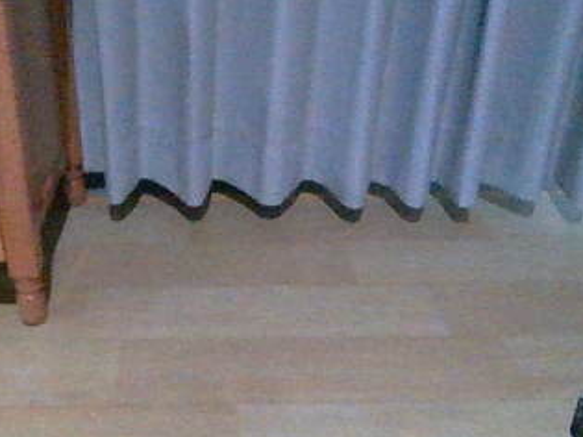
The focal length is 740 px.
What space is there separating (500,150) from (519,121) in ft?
0.192

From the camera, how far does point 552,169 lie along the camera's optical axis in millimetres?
1243

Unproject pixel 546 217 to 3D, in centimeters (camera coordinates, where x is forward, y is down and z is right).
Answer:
(133.9, 0.0, 44.0)

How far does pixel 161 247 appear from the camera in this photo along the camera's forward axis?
1195mm

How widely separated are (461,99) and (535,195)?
206mm

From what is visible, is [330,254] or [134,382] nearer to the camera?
[134,382]

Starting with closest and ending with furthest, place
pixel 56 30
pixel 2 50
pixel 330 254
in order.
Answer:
pixel 2 50 → pixel 56 30 → pixel 330 254

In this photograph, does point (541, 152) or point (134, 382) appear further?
point (541, 152)

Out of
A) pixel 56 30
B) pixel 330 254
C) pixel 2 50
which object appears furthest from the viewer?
pixel 330 254

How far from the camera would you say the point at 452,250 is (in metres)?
1.226

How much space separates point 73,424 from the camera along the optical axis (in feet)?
2.687

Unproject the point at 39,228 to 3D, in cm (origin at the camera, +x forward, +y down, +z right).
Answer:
(92.9, 1.3, -32.7)

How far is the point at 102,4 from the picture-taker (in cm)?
102.4

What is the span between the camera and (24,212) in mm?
850

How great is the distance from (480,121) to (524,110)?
7.4 centimetres

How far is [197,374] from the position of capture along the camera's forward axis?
35.91 inches

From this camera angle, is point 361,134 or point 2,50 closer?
point 2,50

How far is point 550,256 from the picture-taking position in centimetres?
122.7

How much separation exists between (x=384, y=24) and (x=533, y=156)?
320mm

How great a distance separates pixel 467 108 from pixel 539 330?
0.348 m

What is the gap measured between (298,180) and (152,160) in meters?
0.237

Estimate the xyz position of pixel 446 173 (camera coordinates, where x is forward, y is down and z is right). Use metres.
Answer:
(1.222, -0.071, 0.245)

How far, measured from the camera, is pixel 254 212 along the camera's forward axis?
1.312 meters
